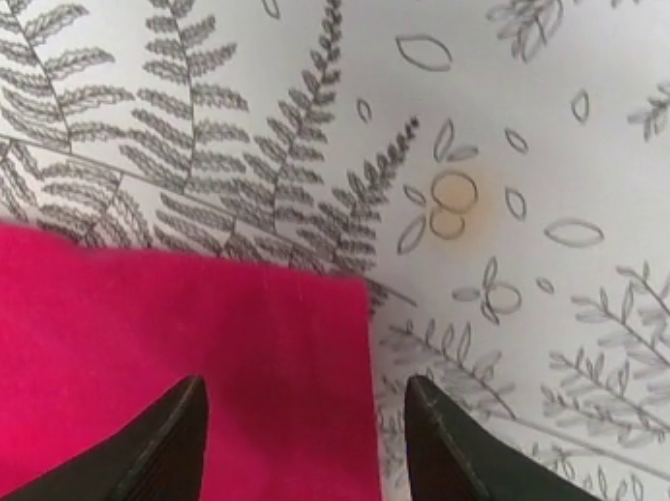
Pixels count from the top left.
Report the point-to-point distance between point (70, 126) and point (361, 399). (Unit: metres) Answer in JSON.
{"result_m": 0.083}

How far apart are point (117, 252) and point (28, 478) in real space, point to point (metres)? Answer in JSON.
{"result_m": 0.063}

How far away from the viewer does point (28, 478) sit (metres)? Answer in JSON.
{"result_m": 0.177}

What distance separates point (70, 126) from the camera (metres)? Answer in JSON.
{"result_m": 0.154}

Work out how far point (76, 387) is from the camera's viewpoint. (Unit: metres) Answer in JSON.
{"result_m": 0.169}

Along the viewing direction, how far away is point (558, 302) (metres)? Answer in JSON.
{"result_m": 0.155}

